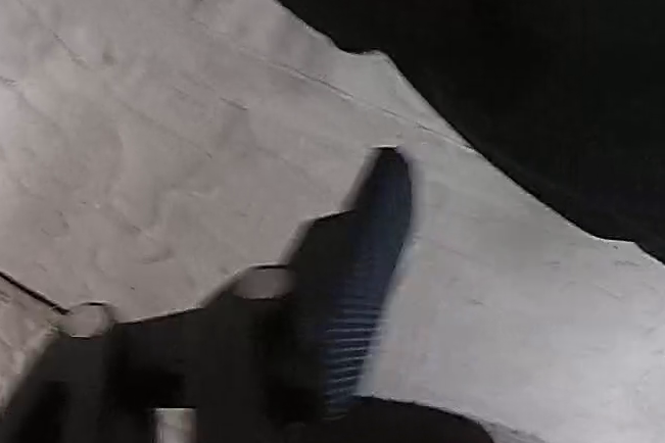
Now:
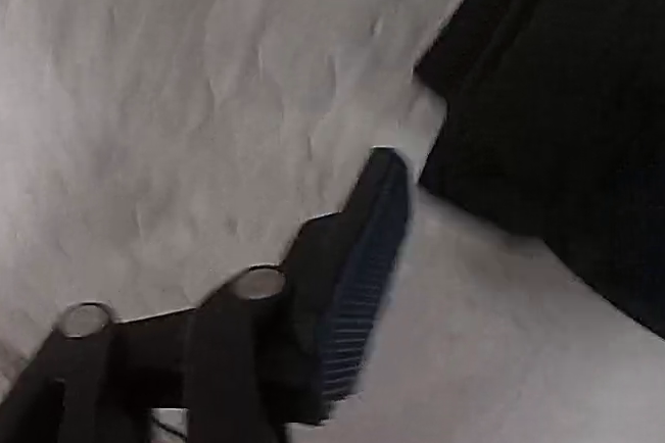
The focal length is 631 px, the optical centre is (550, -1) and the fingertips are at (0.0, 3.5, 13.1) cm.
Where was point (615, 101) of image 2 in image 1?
out of view
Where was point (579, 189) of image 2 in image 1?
[442, 16]
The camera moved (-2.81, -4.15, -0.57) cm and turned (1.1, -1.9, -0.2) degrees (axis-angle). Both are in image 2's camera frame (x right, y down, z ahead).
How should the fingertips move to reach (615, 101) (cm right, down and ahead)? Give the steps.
In image 1: out of view, so can't triangulate
Depth ≈ 15.6 cm
Right of the camera = (x - centre x) · depth / focal length = (615 - 550) · 15.6 / 631 = 1.6 cm
Down from the camera = (y - centre y) · depth / focal length = (101 - (-1)) · 15.6 / 631 = 2.5 cm
From the fingertips = (right, down, depth) - fingertips = (1.6, 2.5, 15.6) - (0.0, 3.5, 13.1) = (1.6, -1.0, 2.5) cm
Between the fingers? no
